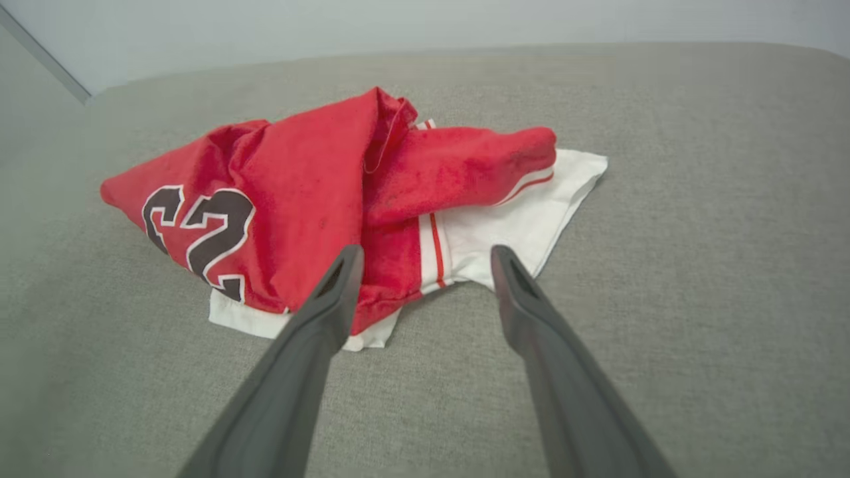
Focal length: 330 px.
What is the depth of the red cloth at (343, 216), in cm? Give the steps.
Physical size ≈ 23.7 cm
Opposite edges: (173, 259), (551, 164)
Size in the image = √((551 − 173)² + (259 − 164)²) = 390 px
Depth = focal length × physical size ÷ size in the image = 330 × 23.7 ÷ 390 = 20.1 cm
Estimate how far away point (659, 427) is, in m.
0.152
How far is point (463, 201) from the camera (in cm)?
19.2
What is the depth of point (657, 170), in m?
0.228
